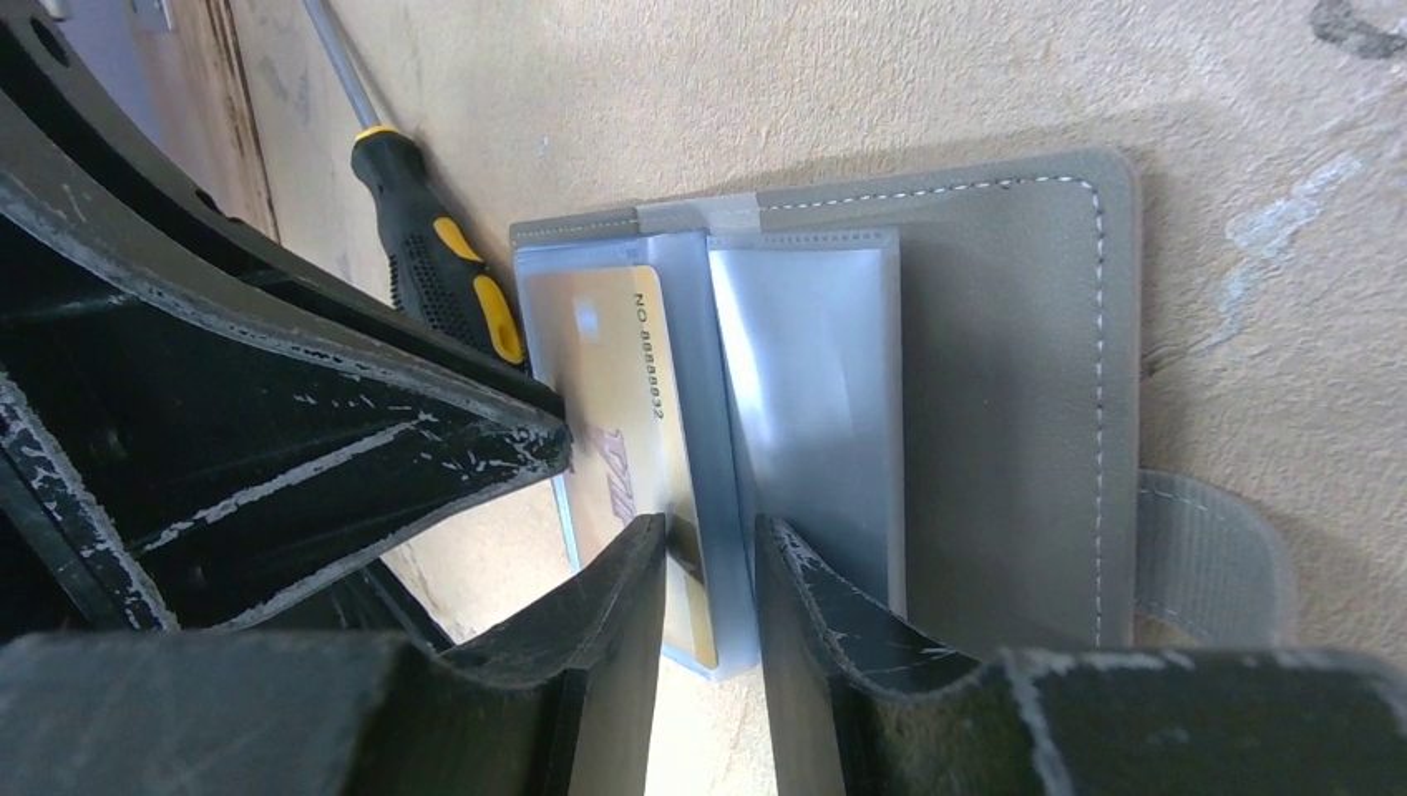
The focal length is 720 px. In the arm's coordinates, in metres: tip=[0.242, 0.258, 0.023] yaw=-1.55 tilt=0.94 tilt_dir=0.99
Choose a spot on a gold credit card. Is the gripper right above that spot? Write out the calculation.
Gold credit card: at (603, 357)
Where the gripper would land: (707, 535)
Error right in the image ≈ -0.026 m
Error up in the image ≈ 0.034 m
Image right, in the arm's axes = (cos(yaw), sin(yaw)) = (cos(-1.55), sin(-1.55)) = (0.021, -1.000)
Image up, in the arm's axes = (-sin(yaw), cos(yaw)) = (1.000, 0.021)
Move = error right · image right + error up · image up = -0.026 · (0.021, -1.000) + 0.034 · (1.000, 0.021) = (0.033, 0.027) m
New position = tip + move = (0.242, 0.258) + (0.033, 0.027) = (0.275, 0.285) m
Length of the move = √(0.033² + 0.027²) = 0.043 m
Lined up (within 0.02 m)? 0.043 ≥ 0.02, so no
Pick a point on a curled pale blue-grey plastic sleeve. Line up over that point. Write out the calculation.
Curled pale blue-grey plastic sleeve: at (803, 282)
Where the gripper would land: (707, 535)
Error right in the image ≈ 0.021 m
Error up in the image ≈ 0.055 m
Image right, in the arm's axes = (cos(yaw), sin(yaw)) = (cos(-1.55), sin(-1.55)) = (0.021, -1.000)
Image up, in the arm's axes = (-sin(yaw), cos(yaw)) = (1.000, 0.021)
Move = error right · image right + error up · image up = 0.021 · (0.021, -1.000) + 0.055 · (1.000, 0.021) = (0.055, -0.020) m
New position = tip + move = (0.242, 0.258) + (0.055, -0.020) = (0.297, 0.238) m
Length of the move = √(0.055² + (-0.020)²) = 0.059 m
Lined up before the move (within 0.02 m)? 0.059 ≥ 0.02, so no
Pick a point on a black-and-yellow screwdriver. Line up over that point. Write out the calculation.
Black-and-yellow screwdriver: at (447, 291)
Where the gripper would land: (707, 535)
Error right in the image ≈ -0.087 m
Error up in the image ≈ 0.040 m
Image right, in the arm's axes = (cos(yaw), sin(yaw)) = (cos(-1.55), sin(-1.55)) = (0.021, -1.000)
Image up, in the arm's axes = (-sin(yaw), cos(yaw)) = (1.000, 0.021)
Move = error right · image right + error up · image up = -0.087 · (0.021, -1.000) + 0.040 · (1.000, 0.021) = (0.038, 0.088) m
New position = tip + move = (0.242, 0.258) + (0.038, 0.088) = (0.280, 0.346) m
Length of the move = √(0.038² + 0.088²) = 0.096 m
Lined up before the move (within 0.02 m)? 0.096 ≥ 0.02, so no
